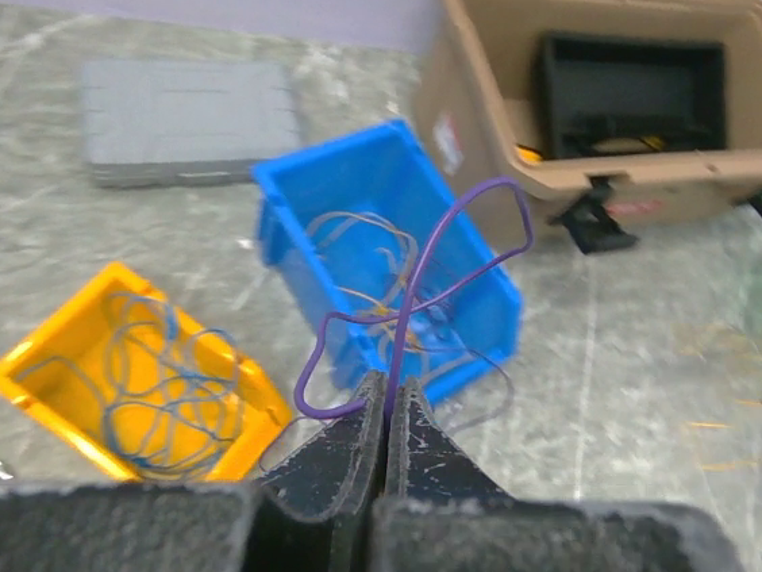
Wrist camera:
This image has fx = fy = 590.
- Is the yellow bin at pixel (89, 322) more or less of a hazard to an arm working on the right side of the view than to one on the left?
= less
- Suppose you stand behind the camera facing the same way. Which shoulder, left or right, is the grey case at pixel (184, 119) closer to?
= left
